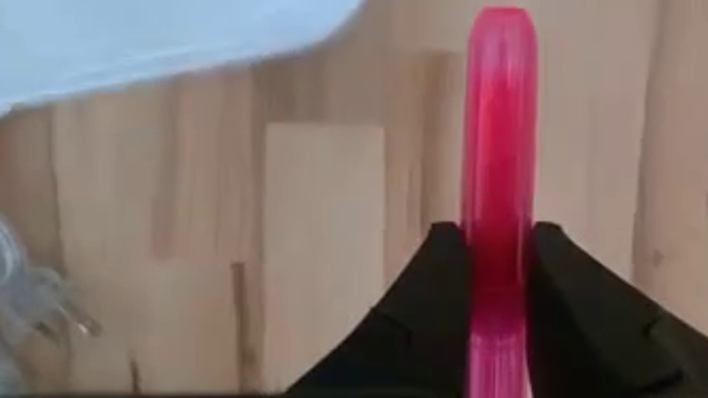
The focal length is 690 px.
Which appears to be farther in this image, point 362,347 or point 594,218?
point 594,218

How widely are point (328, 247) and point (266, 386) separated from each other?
5.9 cm

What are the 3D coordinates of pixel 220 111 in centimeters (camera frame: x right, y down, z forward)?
(-4.5, -3.0, 24.2)

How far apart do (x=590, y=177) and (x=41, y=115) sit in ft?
0.628

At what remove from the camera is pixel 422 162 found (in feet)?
0.799

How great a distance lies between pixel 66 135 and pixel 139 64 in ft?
0.122

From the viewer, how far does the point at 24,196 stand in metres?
0.252

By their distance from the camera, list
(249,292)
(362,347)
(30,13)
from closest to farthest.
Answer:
(362,347) < (30,13) < (249,292)

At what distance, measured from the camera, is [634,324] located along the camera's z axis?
70mm

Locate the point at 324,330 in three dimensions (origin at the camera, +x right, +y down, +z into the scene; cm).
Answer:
(-1.0, 4.8, 26.3)

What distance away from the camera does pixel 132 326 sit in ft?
0.867

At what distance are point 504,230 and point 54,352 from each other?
0.710 feet

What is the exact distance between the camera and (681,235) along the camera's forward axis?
24.7 centimetres

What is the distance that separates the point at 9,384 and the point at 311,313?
105mm

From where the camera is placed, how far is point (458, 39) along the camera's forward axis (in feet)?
0.758

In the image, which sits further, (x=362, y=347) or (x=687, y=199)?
(x=687, y=199)

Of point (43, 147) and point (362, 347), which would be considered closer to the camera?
point (362, 347)

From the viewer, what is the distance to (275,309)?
261 mm

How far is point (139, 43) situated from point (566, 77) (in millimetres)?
145

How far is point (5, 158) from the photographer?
249 mm

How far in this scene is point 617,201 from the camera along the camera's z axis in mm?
244

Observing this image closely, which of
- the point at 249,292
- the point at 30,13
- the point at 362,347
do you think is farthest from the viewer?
the point at 249,292

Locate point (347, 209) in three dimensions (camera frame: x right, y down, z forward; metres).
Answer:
(-0.001, 0.003, 0.249)
